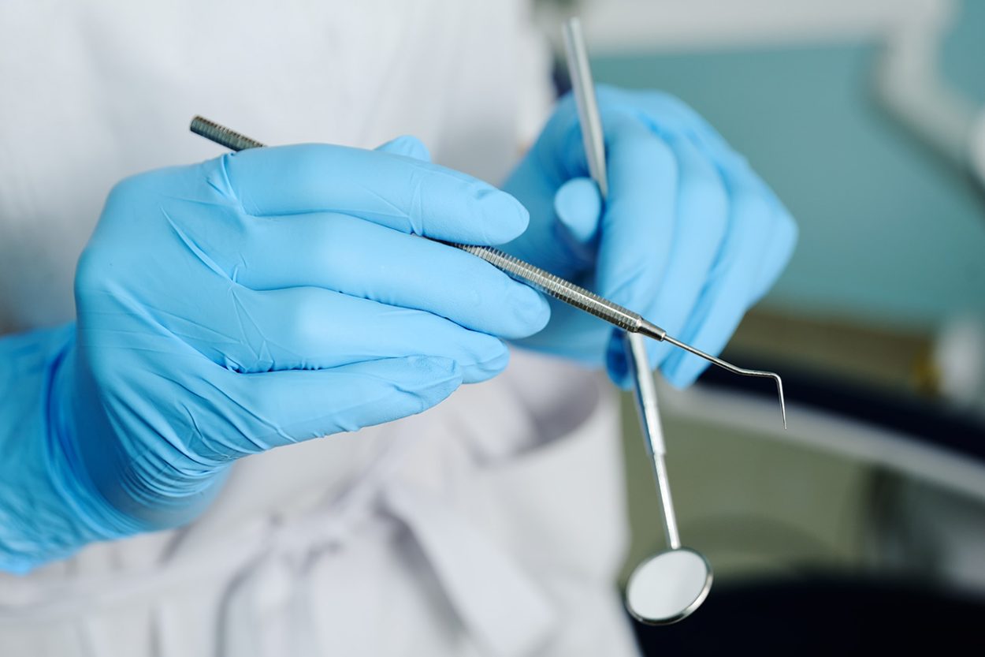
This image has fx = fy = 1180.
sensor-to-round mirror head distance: 29.8 cm
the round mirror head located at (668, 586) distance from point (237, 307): 12.8 cm
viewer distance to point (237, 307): 28.6 cm
